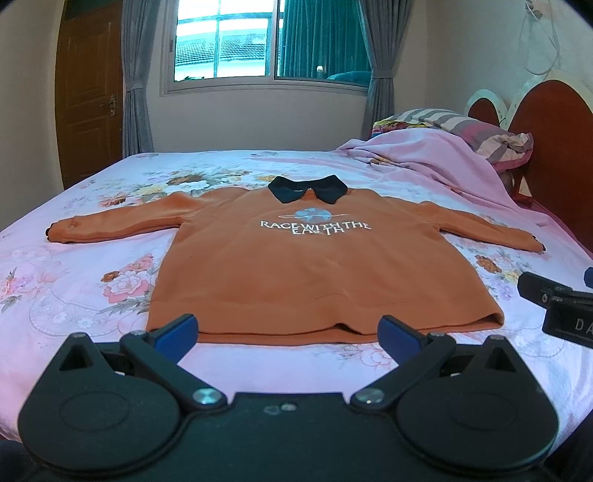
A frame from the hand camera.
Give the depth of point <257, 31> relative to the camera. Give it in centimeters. 160.9 cm
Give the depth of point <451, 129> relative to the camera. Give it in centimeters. 88.7 cm
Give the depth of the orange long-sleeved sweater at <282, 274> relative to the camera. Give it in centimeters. 37.3 cm
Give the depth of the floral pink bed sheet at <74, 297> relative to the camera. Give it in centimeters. 30.4 cm
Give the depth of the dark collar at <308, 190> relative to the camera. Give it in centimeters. 67.5 cm
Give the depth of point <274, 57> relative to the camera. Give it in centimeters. 169.3 cm
